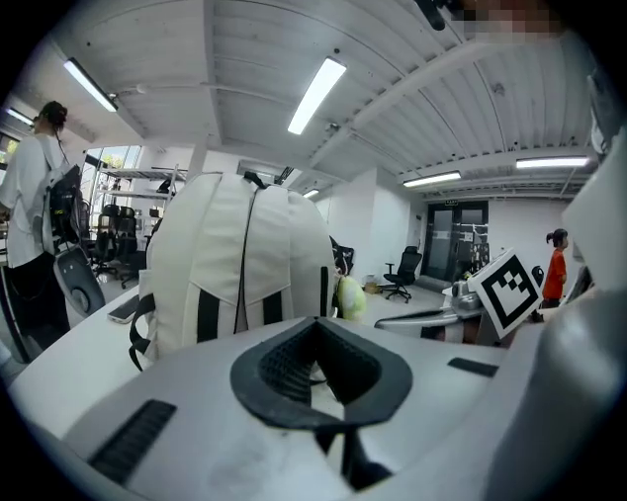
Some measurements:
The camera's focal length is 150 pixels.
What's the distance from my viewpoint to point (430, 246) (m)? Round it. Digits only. 3.97
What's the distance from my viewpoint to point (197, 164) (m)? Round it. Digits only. 2.23
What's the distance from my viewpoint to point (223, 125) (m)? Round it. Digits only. 1.97
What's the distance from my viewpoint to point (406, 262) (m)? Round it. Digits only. 2.96
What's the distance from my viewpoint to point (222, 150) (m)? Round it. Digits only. 2.48
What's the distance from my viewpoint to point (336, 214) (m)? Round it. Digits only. 4.05
